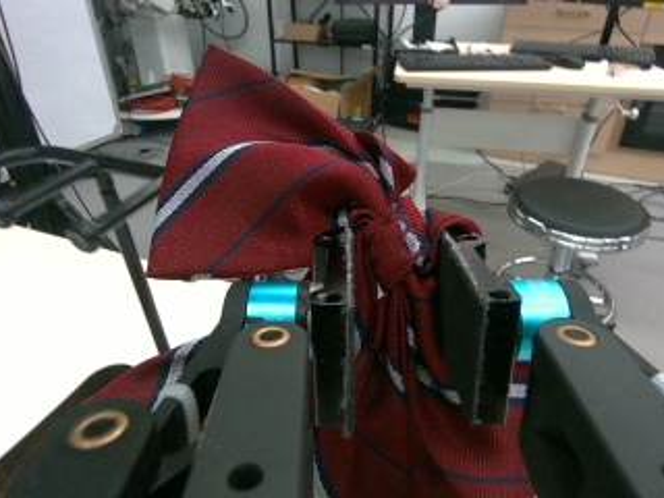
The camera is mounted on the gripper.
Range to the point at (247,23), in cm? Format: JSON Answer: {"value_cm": 297.1}
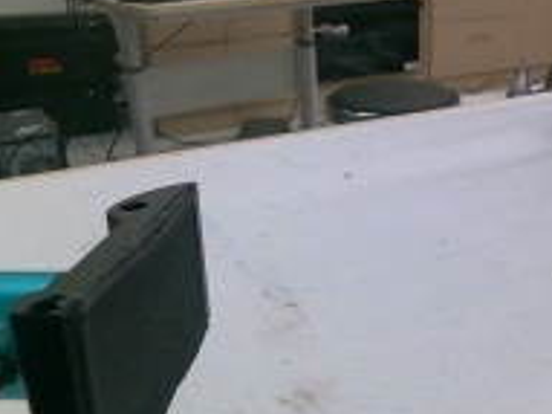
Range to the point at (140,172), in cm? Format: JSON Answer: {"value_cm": 41.0}
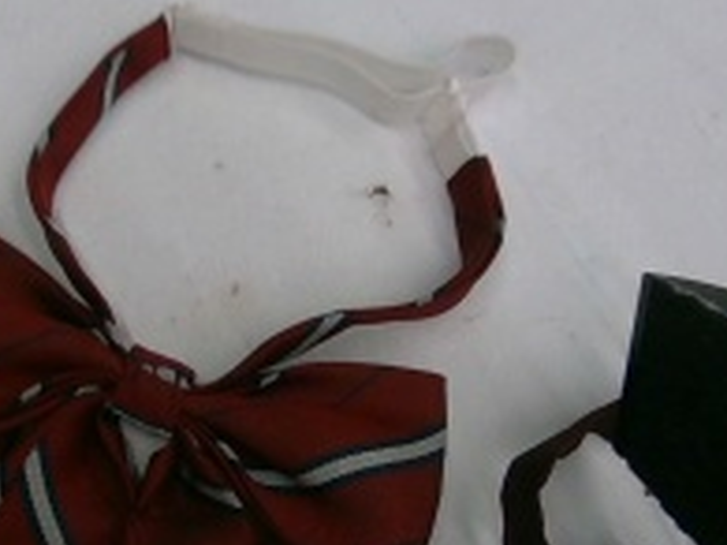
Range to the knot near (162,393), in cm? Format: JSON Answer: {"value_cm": 17.0}
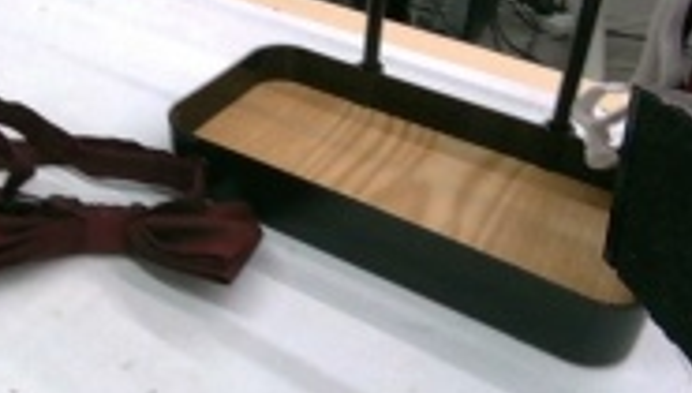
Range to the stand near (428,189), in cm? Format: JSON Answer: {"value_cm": 35.6}
